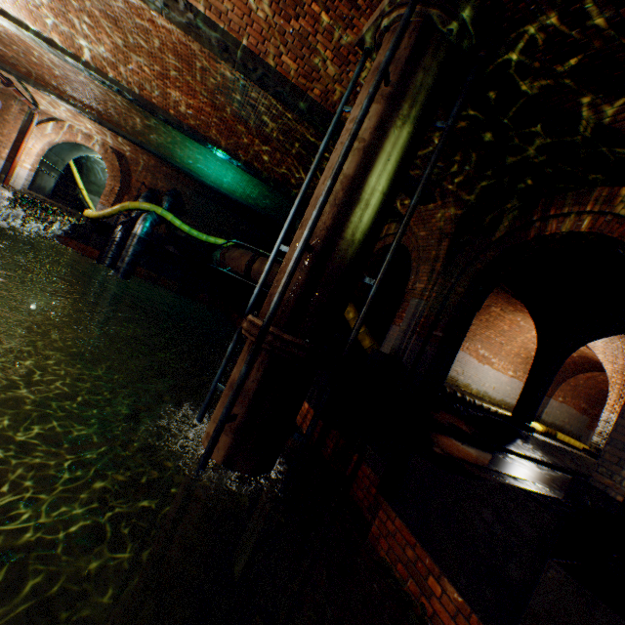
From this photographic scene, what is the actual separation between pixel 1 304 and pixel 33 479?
11.0 metres

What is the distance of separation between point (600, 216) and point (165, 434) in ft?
41.0

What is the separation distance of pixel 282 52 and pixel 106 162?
16334 millimetres

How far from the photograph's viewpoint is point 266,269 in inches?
173

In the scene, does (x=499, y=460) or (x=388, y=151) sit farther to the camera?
(x=499, y=460)

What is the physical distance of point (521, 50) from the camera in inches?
146

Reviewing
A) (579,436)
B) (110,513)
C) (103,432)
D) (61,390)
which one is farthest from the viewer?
(579,436)

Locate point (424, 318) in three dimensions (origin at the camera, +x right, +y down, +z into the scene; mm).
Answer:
(2630, 149, 7352)

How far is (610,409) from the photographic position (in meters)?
11.7

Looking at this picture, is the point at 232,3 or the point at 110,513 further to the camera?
the point at 110,513

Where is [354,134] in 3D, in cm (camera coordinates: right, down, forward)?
(45, -194, 341)

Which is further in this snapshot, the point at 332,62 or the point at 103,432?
the point at 103,432

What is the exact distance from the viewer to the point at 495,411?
11008 mm

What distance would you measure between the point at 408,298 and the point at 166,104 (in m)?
8.63

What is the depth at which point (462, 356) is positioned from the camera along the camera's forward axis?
49.5 ft

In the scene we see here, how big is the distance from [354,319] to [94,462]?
27.0 ft

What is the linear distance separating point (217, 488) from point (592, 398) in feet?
80.5

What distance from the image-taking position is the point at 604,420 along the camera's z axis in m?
11.8

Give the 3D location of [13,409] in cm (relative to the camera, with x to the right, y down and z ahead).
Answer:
(-855, 277, 892)

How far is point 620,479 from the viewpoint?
3623 millimetres

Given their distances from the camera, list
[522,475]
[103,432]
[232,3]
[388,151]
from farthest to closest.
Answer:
[103,432], [522,475], [232,3], [388,151]

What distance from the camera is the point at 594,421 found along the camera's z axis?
19.7m

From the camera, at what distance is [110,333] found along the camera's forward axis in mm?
16094
